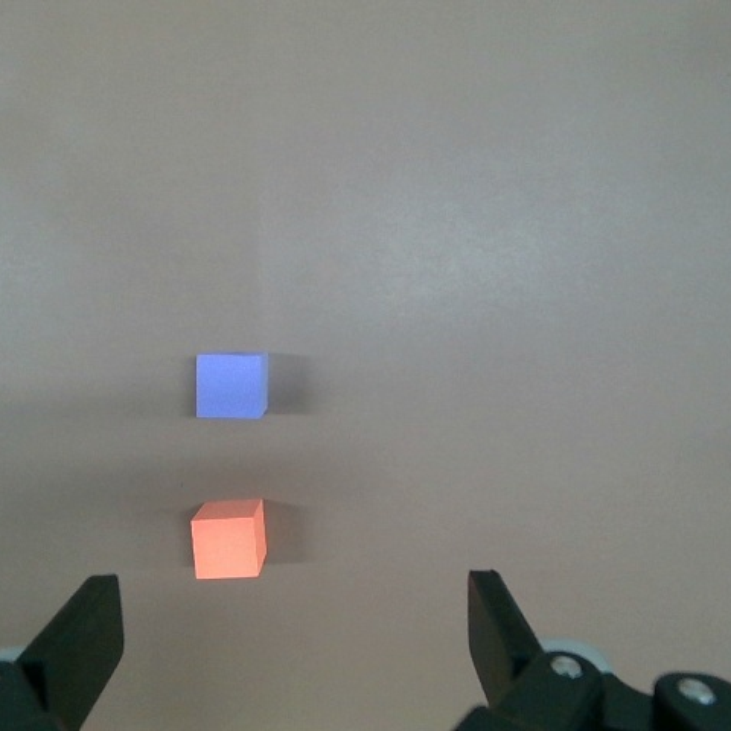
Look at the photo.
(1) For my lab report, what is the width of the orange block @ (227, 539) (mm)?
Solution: Approx. 73mm.
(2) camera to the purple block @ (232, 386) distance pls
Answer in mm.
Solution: Approx. 553mm.
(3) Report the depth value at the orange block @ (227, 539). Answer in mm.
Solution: Approx. 572mm.
